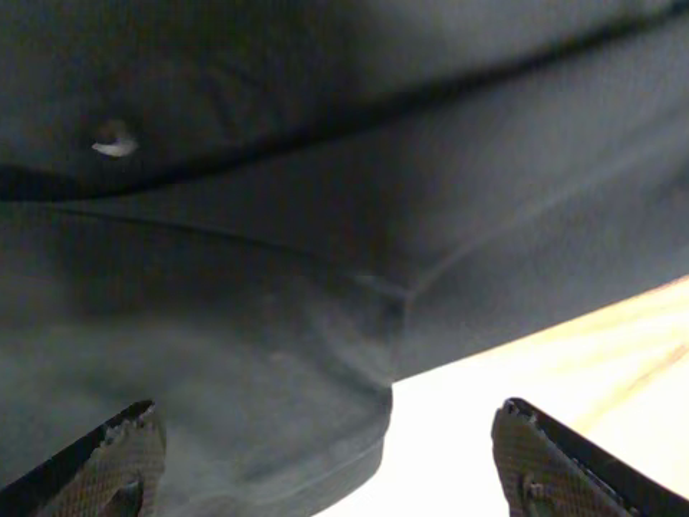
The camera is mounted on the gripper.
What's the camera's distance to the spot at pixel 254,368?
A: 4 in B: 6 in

B

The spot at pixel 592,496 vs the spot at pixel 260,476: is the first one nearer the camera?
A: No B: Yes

B

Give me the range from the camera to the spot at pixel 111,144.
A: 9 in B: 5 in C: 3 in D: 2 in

B

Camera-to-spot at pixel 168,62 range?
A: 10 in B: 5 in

B

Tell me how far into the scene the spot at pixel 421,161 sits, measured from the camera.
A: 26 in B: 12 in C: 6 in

C

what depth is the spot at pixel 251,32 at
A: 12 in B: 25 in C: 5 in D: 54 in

C

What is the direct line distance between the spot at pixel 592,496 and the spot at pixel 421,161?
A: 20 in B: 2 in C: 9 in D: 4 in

D

